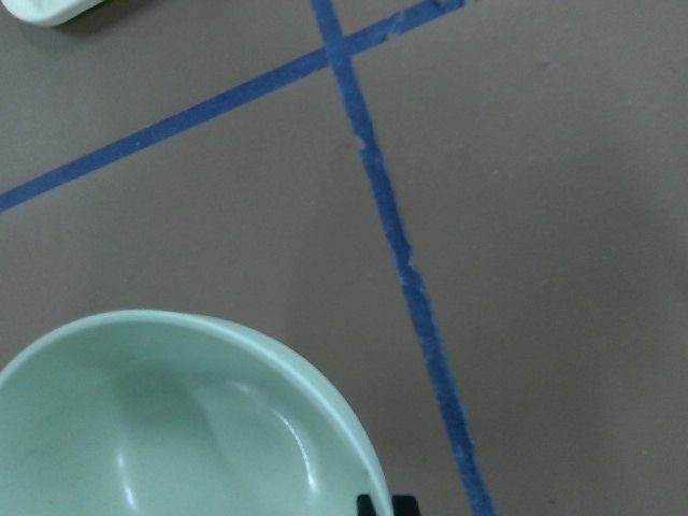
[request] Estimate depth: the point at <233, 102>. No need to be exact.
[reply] 10 in.
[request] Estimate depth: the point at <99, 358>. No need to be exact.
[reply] 7 in.
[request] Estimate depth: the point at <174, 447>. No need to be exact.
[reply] 8 in.
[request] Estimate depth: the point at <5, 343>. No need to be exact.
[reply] 11 in.
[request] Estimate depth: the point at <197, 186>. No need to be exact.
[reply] 10 in.
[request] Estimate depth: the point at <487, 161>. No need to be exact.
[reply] 8 in.
